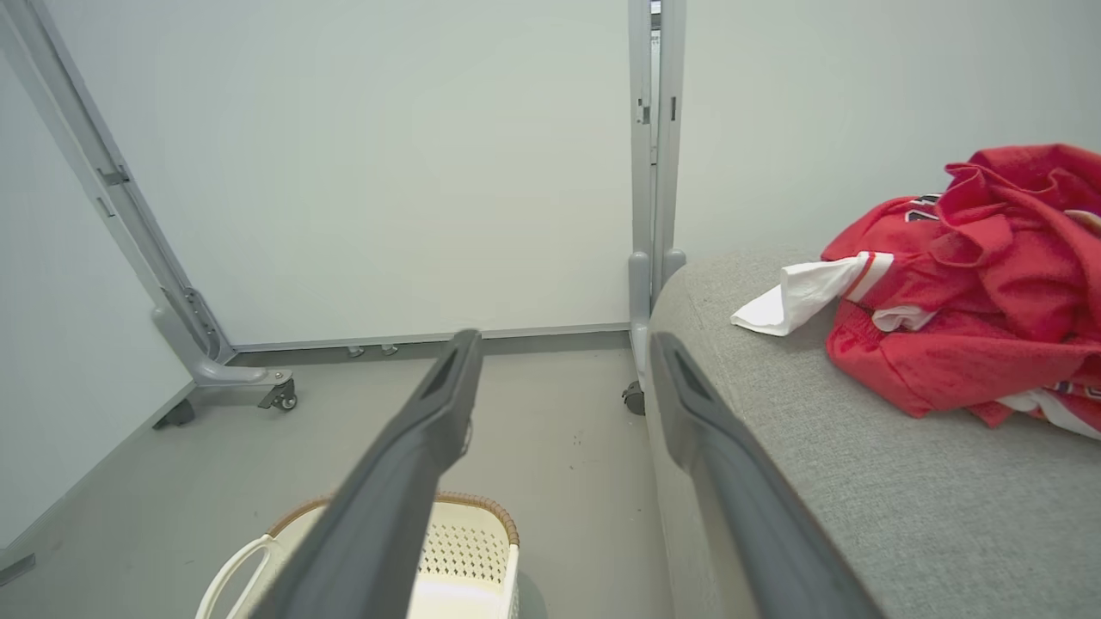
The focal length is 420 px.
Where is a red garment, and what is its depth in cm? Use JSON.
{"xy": [995, 267], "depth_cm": 22.4}
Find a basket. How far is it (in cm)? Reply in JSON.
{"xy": [464, 585], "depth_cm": 52.4}
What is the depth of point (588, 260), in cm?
82.6
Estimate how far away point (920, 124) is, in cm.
65.9
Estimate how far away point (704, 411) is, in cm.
8.5
